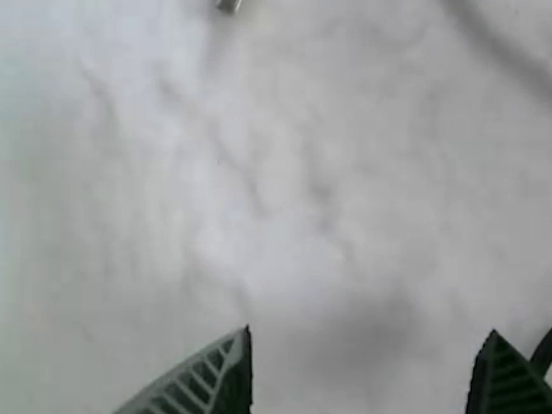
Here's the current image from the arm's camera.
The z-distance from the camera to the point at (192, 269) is 14.6 centimetres.
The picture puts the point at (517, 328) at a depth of 12.8 centimetres.
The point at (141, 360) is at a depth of 14.9 centimetres.
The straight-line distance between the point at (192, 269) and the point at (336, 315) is 3.8 centimetres.
